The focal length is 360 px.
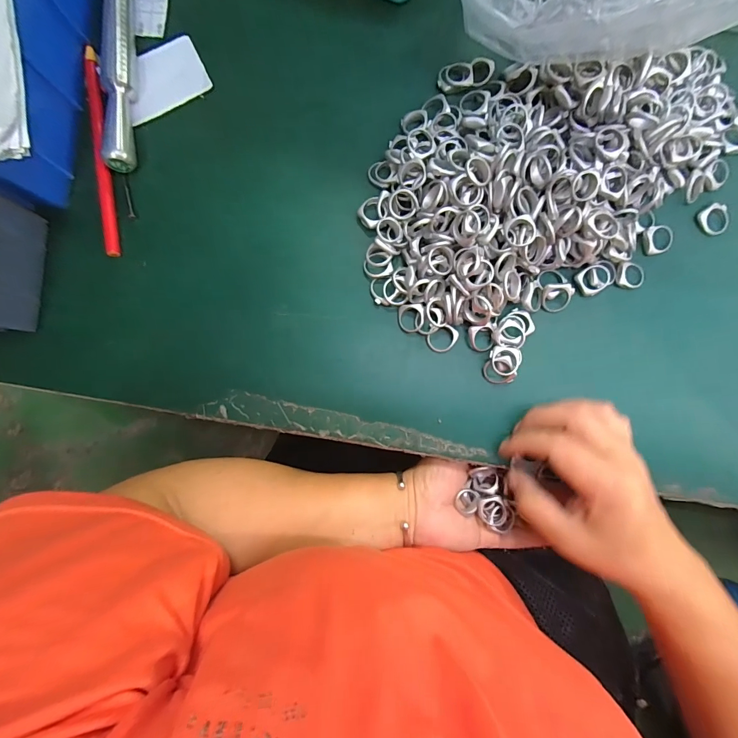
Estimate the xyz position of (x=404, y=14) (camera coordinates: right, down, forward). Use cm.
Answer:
(2.9, -28.7, 29.5)

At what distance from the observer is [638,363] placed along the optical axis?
284mm

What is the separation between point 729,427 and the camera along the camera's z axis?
0.281 metres

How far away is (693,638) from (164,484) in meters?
0.332

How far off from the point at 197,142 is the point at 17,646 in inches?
12.73

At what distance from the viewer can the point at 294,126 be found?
11.60 inches

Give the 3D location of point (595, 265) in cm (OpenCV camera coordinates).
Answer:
(17.4, -8.0, 27.9)

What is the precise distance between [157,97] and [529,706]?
466mm

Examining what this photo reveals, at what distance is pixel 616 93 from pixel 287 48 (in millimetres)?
252

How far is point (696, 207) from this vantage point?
0.945ft

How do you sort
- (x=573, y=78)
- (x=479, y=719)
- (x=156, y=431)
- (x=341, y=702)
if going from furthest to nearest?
(x=156, y=431)
(x=573, y=78)
(x=479, y=719)
(x=341, y=702)

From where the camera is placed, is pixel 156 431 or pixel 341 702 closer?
pixel 341 702

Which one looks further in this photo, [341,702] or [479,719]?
[479,719]

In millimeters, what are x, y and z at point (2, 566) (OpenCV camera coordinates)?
(-145, 78, 143)

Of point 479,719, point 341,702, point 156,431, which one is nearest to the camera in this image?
point 341,702

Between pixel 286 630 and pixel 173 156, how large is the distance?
33.5 centimetres

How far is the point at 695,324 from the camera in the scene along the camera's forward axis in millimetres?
286

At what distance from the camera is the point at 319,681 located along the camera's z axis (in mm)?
138

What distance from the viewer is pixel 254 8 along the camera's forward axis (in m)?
0.296

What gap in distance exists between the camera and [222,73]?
0.293 m

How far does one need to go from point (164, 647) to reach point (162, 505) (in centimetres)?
10.2

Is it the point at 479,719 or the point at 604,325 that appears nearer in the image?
the point at 479,719

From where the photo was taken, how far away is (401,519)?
0.920 ft
